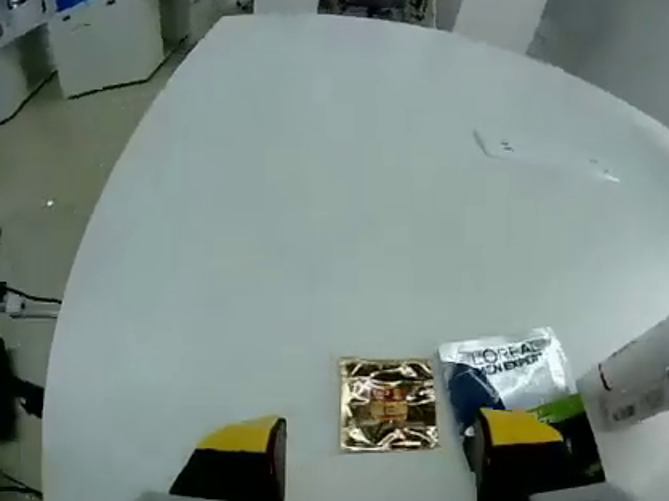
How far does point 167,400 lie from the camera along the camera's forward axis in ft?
0.608

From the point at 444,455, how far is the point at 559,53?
3.394 meters

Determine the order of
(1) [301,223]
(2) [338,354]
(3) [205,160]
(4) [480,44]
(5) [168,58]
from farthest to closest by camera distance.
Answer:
1. (5) [168,58]
2. (4) [480,44]
3. (3) [205,160]
4. (1) [301,223]
5. (2) [338,354]

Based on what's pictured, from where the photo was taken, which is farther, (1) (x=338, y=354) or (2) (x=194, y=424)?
(1) (x=338, y=354)

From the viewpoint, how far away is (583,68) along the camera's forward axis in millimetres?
1968

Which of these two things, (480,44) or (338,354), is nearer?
(338,354)

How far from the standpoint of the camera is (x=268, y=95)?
41.0 centimetres

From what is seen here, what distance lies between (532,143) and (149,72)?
2539 millimetres

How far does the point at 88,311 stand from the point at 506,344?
0.331 metres

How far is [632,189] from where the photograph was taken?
0.415 meters

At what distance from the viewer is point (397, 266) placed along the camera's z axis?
10.47 inches

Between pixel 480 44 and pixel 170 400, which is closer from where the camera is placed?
pixel 170 400

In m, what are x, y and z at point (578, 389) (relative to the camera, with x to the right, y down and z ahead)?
(0.197, 0.114, 0.206)

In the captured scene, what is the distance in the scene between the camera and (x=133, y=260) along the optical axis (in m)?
0.246

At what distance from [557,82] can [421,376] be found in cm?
89.1

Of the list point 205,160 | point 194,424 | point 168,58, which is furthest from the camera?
point 168,58

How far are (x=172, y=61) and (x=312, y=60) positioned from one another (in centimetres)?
242.1

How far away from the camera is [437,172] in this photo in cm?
34.5

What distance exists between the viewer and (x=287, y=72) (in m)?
0.460

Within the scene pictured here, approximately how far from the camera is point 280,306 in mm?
236

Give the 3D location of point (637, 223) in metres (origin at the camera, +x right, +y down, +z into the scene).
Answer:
(0.454, -0.048, 0.357)

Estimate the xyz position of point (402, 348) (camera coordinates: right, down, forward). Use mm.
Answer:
(47, 68, 224)

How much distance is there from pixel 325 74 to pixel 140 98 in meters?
2.021
